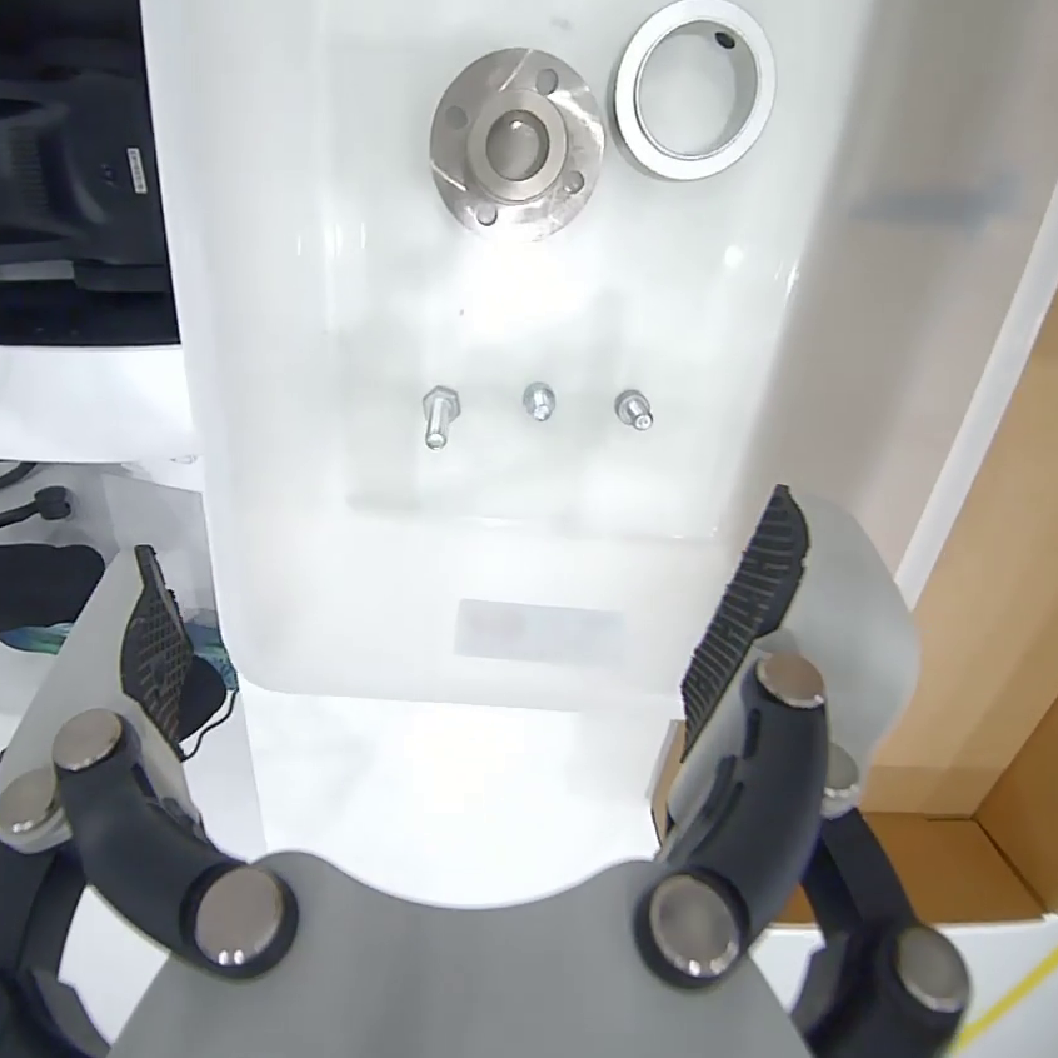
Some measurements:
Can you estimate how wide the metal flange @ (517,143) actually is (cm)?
Approximately 5.5 cm.
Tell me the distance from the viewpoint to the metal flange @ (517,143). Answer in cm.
Approximately 18.1 cm.
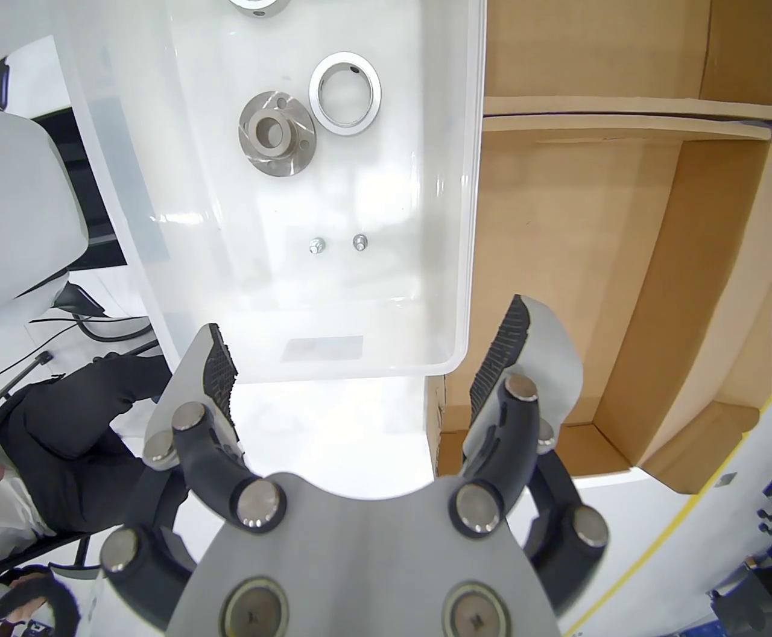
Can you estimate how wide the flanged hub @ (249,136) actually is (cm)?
Approximately 5.5 cm.
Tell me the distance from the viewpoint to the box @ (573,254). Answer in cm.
Approximately 25.0 cm.
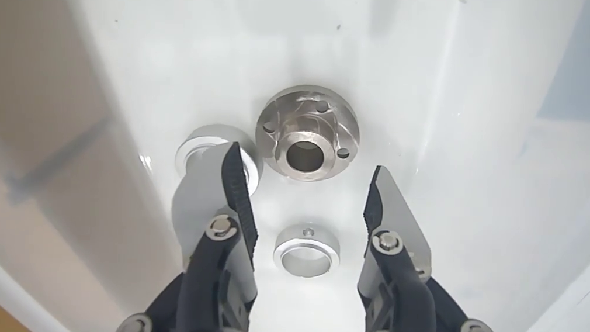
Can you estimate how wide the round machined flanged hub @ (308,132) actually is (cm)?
Approximately 5.4 cm.
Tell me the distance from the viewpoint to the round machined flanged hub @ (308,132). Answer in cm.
Approximately 12.9 cm.
